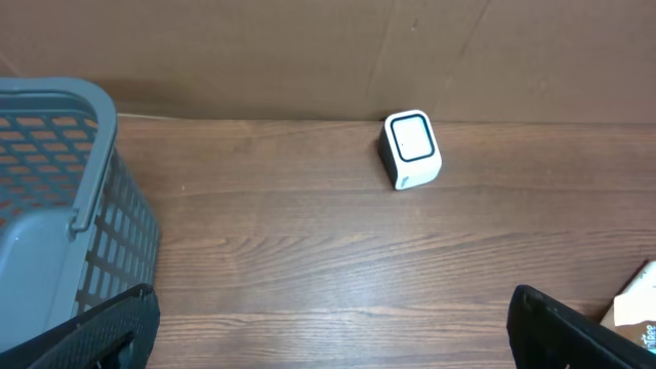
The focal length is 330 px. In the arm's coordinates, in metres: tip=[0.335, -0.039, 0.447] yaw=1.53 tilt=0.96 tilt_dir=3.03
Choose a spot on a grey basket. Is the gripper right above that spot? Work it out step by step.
Grey basket: pixel (80, 231)
Where the gripper would land: (295, 355)
Offset right in the image ≈ -0.203 m
Offset up in the image ≈ 0.088 m
Image right, in the arm's axes = (cos(yaw), sin(yaw)) = (cos(1.53), sin(1.53)) = (0.041, 0.999)
Image up, in the arm's axes = (-sin(yaw), cos(yaw)) = (-0.999, 0.041)
Move = offset right × image right + offset up × image up = -0.203 × (0.041, 0.999) + 0.088 × (-0.999, 0.041) = (-0.096, -0.199) m
Target = tip + move = (0.335, -0.039) + (-0.096, -0.199) = (0.239, -0.238) m
Length of the move = √((-0.096)² + (-0.199)²) = 0.221 m
Lined up (within 0.02 m)? 0.221 ≥ 0.02, so no
